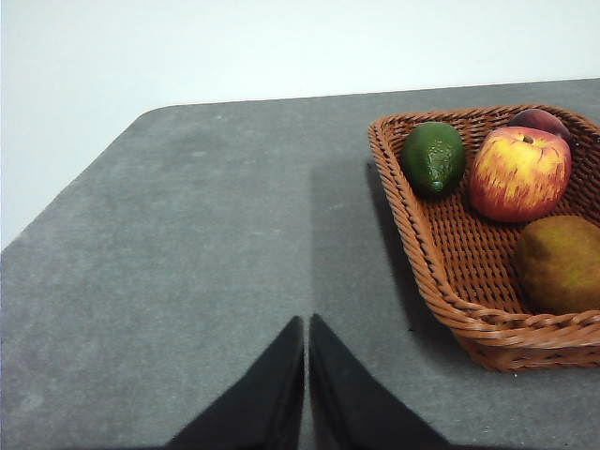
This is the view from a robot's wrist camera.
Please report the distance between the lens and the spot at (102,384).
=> Around 251 mm.
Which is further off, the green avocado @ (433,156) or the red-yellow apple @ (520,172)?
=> I'd go with the green avocado.
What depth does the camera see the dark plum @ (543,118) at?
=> The depth is 364 mm.
